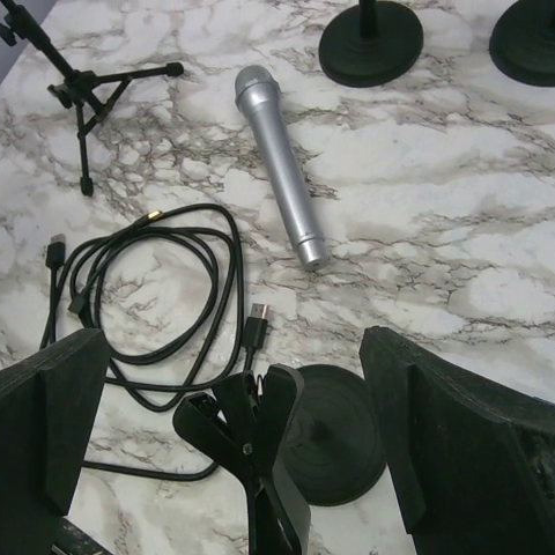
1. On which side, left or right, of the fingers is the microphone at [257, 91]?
right
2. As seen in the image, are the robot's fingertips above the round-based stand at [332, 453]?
yes
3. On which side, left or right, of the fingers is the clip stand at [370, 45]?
right
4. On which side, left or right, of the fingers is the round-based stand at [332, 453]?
right
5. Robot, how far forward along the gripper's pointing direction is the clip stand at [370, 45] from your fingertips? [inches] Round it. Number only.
16
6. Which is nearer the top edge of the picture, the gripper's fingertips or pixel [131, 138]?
pixel [131, 138]
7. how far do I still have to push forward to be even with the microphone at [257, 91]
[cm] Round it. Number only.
36
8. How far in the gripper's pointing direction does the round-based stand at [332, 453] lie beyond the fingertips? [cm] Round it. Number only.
4
